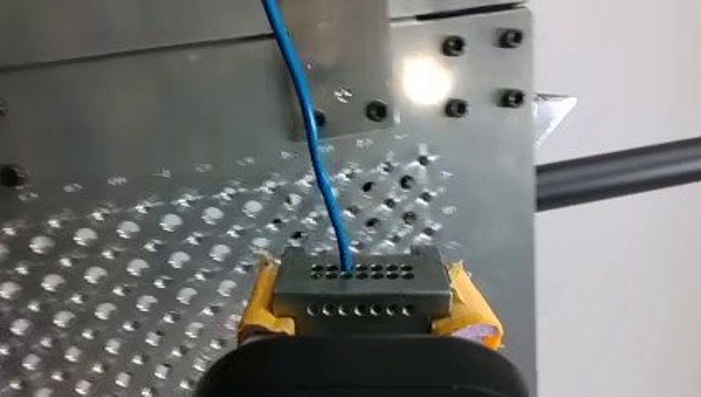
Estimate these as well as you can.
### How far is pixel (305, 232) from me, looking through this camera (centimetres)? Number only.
25.8

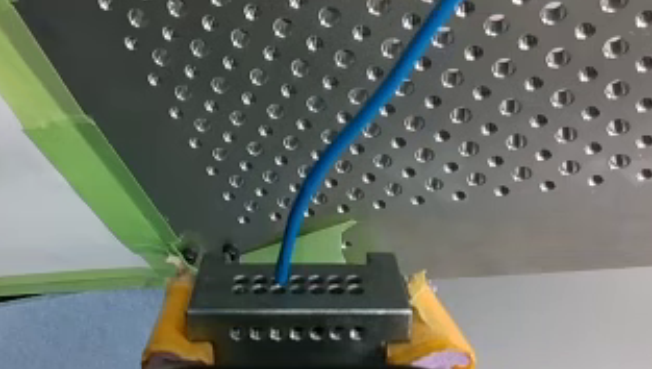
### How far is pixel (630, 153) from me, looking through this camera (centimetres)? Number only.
28.2

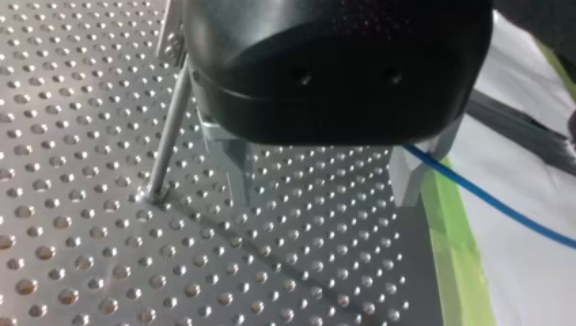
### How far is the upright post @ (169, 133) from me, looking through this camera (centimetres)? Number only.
23.0

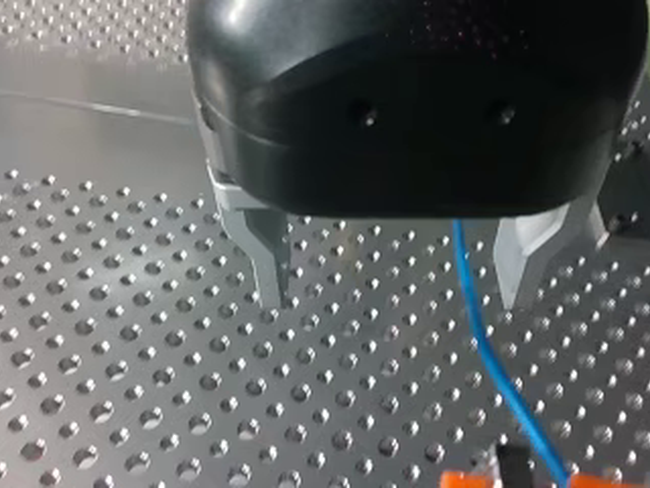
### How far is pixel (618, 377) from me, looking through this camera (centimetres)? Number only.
29.9

